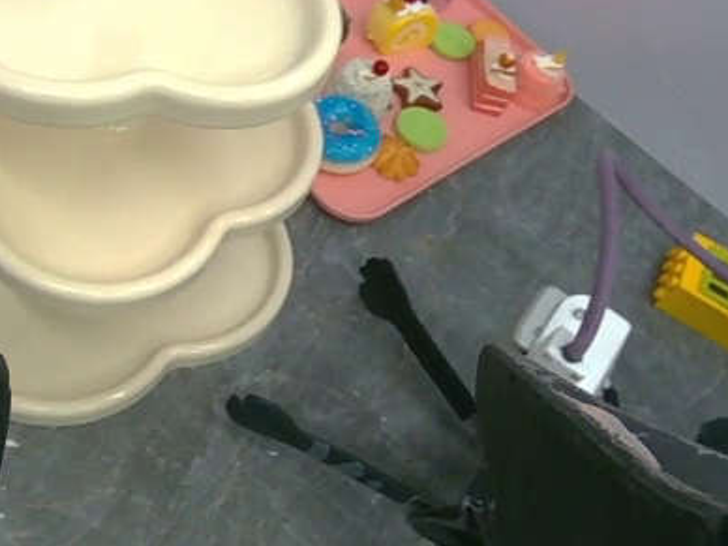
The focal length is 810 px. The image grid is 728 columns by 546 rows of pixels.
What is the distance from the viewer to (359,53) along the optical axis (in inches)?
28.18

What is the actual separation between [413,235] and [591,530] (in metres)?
0.533

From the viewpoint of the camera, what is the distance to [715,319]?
0.658 m

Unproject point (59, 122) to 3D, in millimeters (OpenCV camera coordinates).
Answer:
(-117, -58, 298)

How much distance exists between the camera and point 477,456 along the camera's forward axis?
55.0cm

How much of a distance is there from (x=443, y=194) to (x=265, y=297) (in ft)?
0.635

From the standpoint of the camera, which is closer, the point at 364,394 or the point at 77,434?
the point at 77,434

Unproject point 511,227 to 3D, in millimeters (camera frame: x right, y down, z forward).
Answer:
(115, -36, 671)

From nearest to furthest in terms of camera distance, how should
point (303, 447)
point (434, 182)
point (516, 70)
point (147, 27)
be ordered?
1. point (147, 27)
2. point (303, 447)
3. point (434, 182)
4. point (516, 70)

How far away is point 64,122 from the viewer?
0.979 feet

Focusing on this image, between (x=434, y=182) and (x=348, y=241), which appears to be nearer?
(x=348, y=241)

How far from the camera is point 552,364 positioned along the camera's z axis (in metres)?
0.379

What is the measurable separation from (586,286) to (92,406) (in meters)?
0.392

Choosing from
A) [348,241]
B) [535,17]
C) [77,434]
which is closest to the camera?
[77,434]

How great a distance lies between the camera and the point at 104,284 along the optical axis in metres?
0.377

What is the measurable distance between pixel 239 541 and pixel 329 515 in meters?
0.059

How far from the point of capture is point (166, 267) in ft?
1.302

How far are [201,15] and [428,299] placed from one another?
0.315 metres

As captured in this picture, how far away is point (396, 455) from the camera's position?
1.745 feet

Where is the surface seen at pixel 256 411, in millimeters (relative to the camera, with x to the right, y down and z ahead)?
(-69, 88, 511)

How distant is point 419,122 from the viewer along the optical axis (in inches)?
27.00

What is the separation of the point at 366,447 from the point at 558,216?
0.911 ft
